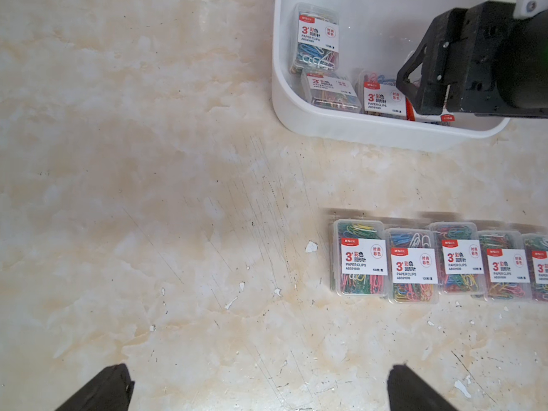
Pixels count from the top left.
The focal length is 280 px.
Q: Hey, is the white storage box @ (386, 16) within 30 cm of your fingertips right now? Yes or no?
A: No.
